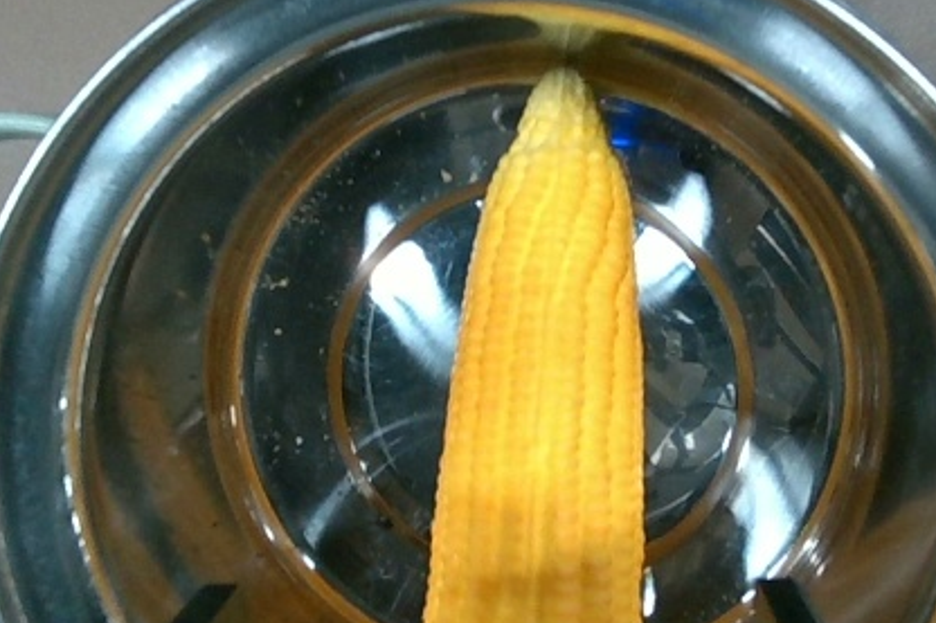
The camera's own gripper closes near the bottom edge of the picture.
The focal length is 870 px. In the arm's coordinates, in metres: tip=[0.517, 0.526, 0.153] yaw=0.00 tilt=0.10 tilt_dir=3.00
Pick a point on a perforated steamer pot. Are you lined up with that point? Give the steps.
Perforated steamer pot: pixel (201, 385)
Spot straight below the gripper: (519, 556)
Offset right in the picture ~ -0.093 m
Offset up in the picture ~ 0.024 m
Picture right, in the arm's axes = (cos(yaw), sin(yaw)) = (cos(0.00), sin(0.00)) = (1.000, 0.000)
Picture up, in the arm's axes = (-sin(yaw), cos(yaw)) = (0.000, 1.000)
Move = offset right * picture right + offset up * picture up = -0.093 * (1.000, 0.000) + 0.024 * (0.000, 1.000) = (-0.093, 0.024) m
Target = tip + move = (0.517, 0.526) + (-0.093, 0.024) = (0.424, 0.550) m
Distance to move = sqrt((-0.093)**2 + 0.024**2) = 0.096 m
Lined up (within 0.02 m)? 0.096 >= 0.02, so no
